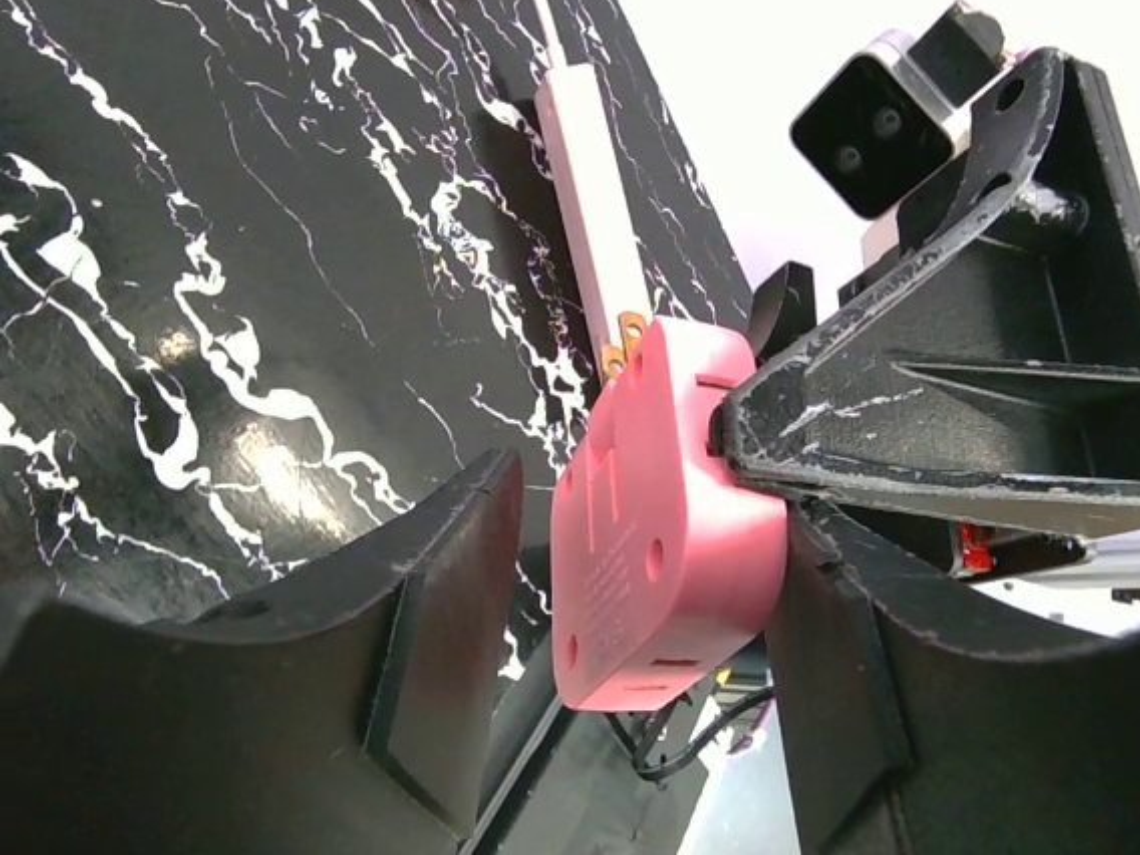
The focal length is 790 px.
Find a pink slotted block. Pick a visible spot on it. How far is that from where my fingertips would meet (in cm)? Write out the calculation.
Where the fingertips would meet: at (635, 482), depth: about 14.9 cm
Pink slotted block: at (667, 552), depth: about 11.3 cm
Forward = object depth - fingertip depth = 11.3 - 14.9 = -3.6 cm
Right of the fingertips: about 0.5 cm
Down from the fingertips: about 0.6 cm
Total distance = sqrt(forward^2 + right^2 + down^2) = sqrt((-3.6)^2 + 0.5^2 + 0.6^2) = 3.7 cm
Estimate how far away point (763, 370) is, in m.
0.12
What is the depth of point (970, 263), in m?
0.15
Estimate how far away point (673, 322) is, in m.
0.13
